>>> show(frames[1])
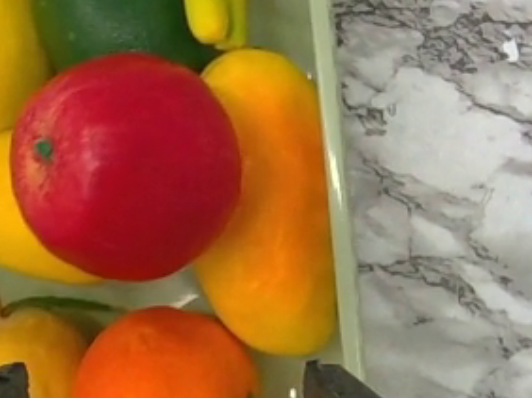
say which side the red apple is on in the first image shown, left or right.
Left

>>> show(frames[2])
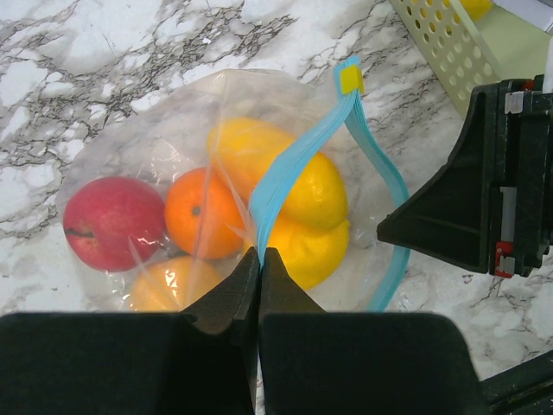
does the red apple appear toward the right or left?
Left

